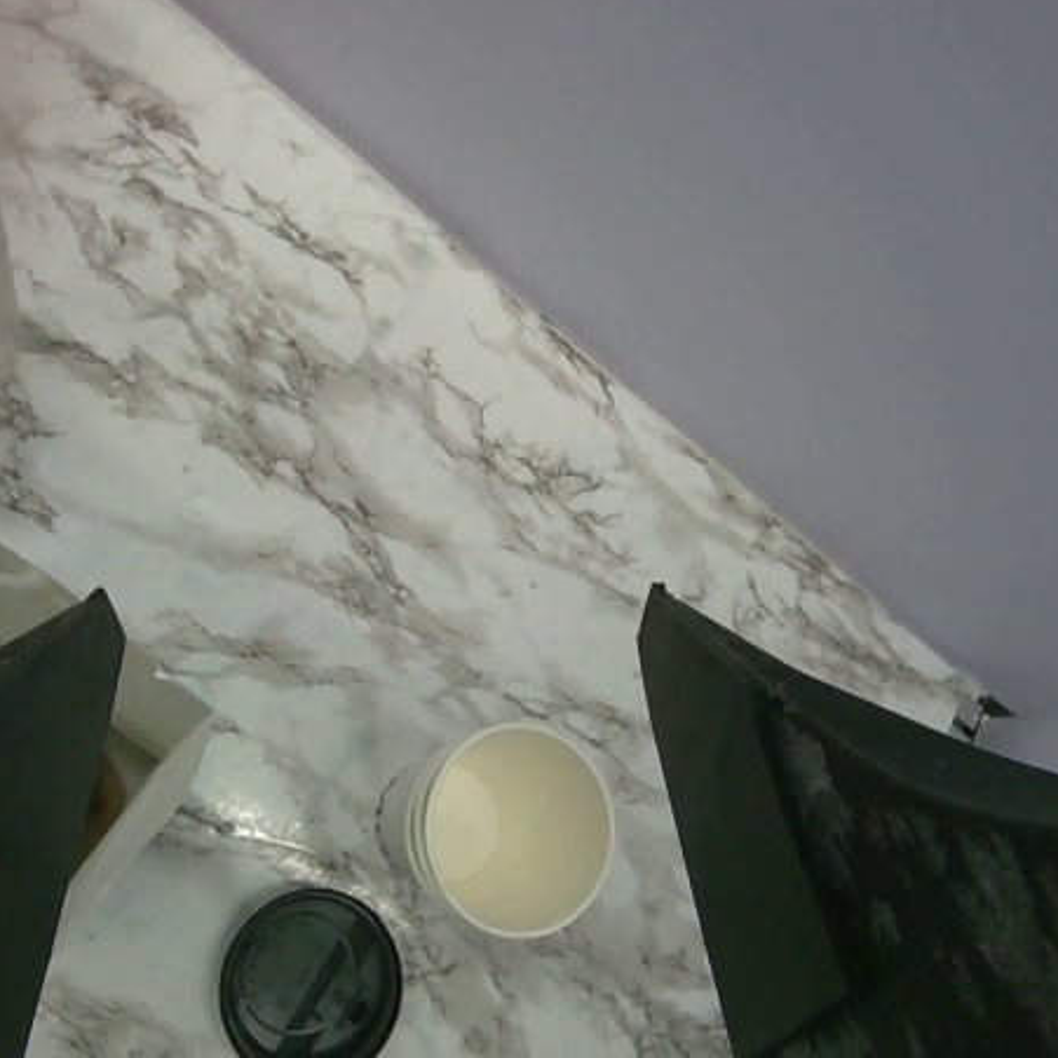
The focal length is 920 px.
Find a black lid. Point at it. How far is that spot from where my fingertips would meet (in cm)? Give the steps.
Where the fingertips would meet: pixel (376, 622), depth ≈ 14.9 cm
Black lid: pixel (310, 974), depth ≈ 47.5 cm
Forward = object depth - fingertip depth = 47.5 - 14.9 = 32.6 cm
Right of the fingertips ≈ -4.8 cm
Down from the fingertips ≈ 22.7 cm
Straight-line distance = sqrt(forward^2 + right^2 + down^2) = sqrt(32.6^2 + (-4.8)^2 + 22.7^2) = 40.0 cm
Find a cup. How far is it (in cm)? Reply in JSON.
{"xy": [498, 824], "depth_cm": 50.2}
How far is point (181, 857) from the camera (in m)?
0.483
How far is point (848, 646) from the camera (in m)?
0.653
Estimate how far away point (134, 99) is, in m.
0.610
